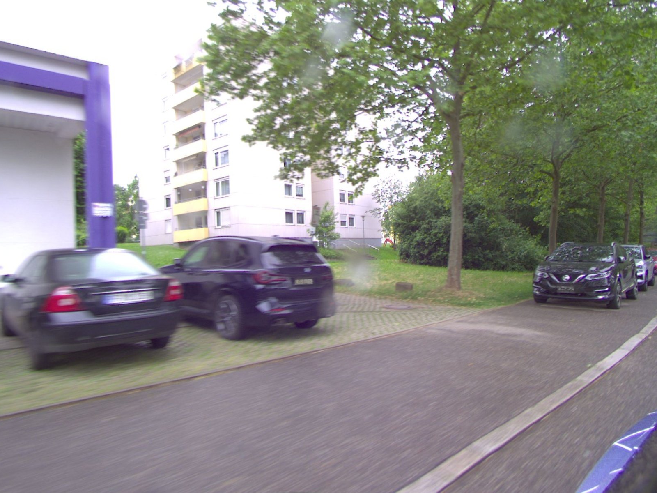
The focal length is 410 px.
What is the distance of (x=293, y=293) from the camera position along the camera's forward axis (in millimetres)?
6332

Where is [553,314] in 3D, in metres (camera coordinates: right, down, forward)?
(4.76, 1.39, 9.03)

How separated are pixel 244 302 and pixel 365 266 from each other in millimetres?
16241

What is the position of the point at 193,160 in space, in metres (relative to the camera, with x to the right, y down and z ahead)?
(-13.67, -8.42, 40.20)

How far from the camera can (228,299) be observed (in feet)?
21.4

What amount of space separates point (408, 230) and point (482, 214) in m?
4.76

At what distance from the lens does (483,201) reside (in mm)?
24842

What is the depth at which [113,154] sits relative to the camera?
9.75 metres

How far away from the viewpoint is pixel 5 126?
10007 millimetres

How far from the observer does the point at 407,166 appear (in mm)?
15369

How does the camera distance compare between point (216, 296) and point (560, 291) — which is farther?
point (560, 291)

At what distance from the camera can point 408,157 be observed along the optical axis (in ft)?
48.7

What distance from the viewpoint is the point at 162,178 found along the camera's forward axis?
44091 millimetres

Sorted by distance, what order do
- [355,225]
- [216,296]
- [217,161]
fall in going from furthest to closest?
1. [355,225]
2. [217,161]
3. [216,296]

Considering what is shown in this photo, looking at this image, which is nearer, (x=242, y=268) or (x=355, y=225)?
(x=242, y=268)

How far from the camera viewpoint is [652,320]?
855 cm

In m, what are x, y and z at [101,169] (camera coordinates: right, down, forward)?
(-13.08, -4.28, 22.54)

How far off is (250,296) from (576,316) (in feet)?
22.6

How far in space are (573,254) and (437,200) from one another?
1544cm

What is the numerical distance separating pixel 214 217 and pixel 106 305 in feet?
107

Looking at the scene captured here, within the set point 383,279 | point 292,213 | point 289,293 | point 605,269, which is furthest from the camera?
point 292,213

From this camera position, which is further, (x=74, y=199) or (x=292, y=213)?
(x=292, y=213)

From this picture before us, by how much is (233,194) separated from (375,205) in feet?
72.2
